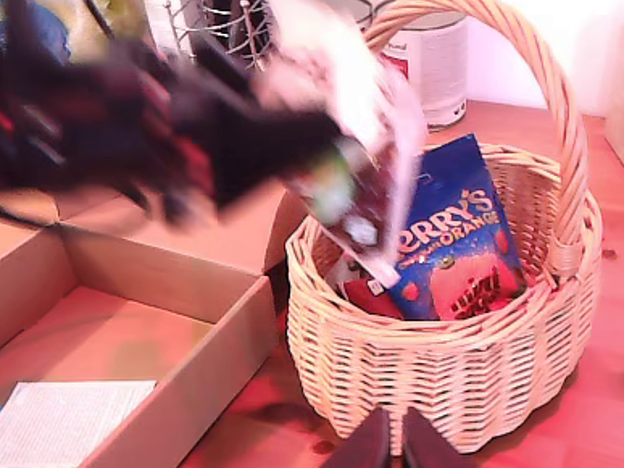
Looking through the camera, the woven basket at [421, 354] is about 39 centimeters away.
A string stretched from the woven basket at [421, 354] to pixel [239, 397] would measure 18 centimeters.
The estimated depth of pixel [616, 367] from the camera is 50 centimeters.
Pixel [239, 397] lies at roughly 52 centimeters from the camera.
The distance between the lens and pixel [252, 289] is 52 centimeters.
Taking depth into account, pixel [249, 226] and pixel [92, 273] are 15 centimeters apart.
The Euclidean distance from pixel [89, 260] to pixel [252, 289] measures 18 centimeters.
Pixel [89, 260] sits 62 centimeters from the camera.
